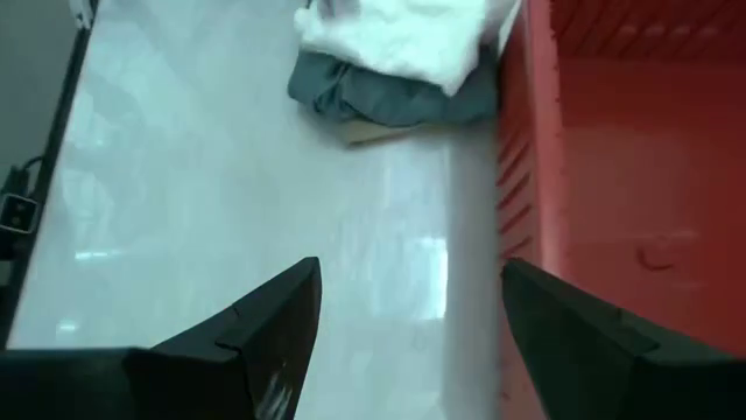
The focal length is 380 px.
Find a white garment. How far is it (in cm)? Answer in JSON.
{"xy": [408, 39], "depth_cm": 46.7}
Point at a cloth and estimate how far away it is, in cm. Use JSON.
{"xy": [345, 92], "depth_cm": 47.7}
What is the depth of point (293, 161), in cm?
51.7
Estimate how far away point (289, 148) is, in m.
0.522
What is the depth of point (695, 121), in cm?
48.8
